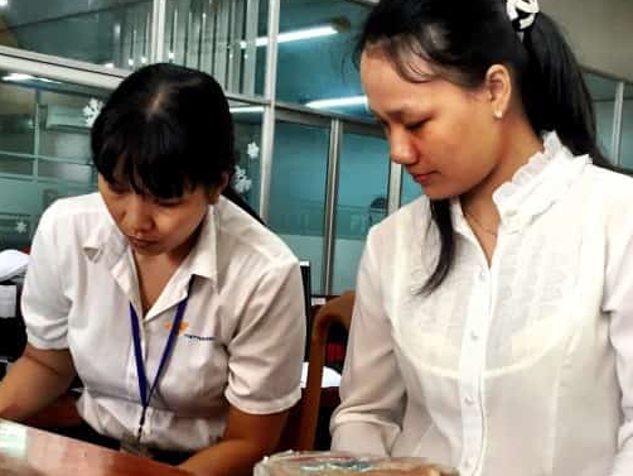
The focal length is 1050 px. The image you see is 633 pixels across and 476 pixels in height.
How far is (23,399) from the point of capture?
1.72 metres

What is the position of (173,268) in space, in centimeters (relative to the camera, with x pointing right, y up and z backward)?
(-22, -5, -161)

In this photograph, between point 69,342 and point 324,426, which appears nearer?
point 69,342

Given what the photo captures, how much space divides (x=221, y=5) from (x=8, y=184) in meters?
1.57

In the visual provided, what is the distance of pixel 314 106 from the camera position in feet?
20.3

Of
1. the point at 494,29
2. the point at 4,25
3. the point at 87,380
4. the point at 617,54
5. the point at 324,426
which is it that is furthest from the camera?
the point at 617,54

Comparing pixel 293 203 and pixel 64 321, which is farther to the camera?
pixel 293 203

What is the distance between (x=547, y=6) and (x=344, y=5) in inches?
67.5

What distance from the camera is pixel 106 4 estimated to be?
17.7 feet

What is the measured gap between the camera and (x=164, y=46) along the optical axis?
5530mm

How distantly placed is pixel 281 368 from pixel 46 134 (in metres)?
3.90

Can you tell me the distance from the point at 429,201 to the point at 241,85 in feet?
15.3

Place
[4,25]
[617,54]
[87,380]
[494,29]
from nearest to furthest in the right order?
[494,29], [87,380], [4,25], [617,54]

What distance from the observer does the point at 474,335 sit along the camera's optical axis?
4.00ft

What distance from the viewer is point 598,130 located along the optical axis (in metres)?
1.39

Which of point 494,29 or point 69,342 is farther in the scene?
point 69,342

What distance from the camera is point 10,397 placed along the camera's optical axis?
67.2 inches

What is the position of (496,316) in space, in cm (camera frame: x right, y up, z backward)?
(21, -9, -122)

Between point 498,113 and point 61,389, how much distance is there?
98 centimetres

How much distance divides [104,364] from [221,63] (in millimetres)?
4343

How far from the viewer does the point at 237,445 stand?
1.52 metres

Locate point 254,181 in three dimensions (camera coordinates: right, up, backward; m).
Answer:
(-0.35, 0.32, -5.98)

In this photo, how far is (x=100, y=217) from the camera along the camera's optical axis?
165cm
